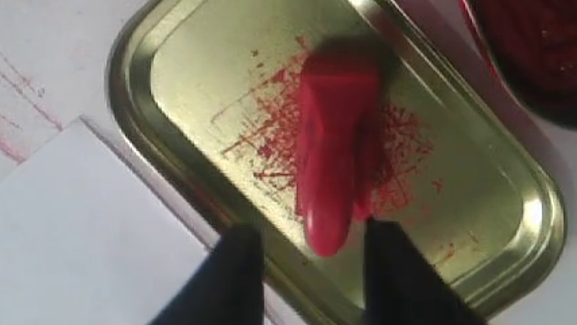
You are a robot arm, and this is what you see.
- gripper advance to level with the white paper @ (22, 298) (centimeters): 9
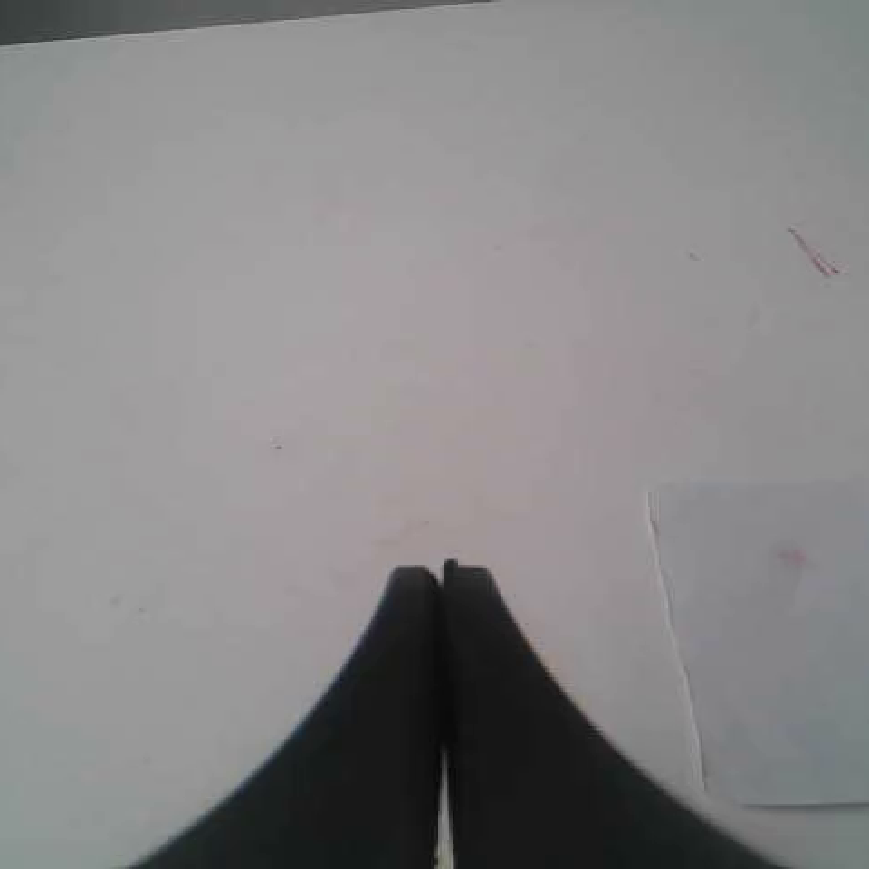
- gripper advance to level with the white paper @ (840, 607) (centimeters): 12
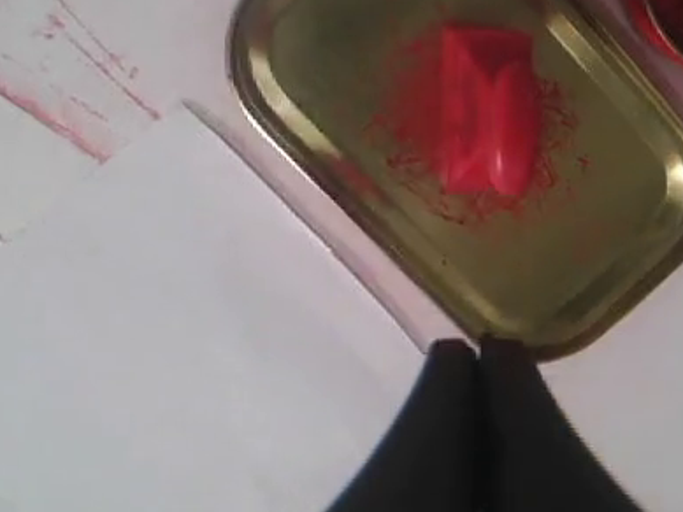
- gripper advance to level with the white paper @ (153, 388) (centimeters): 11
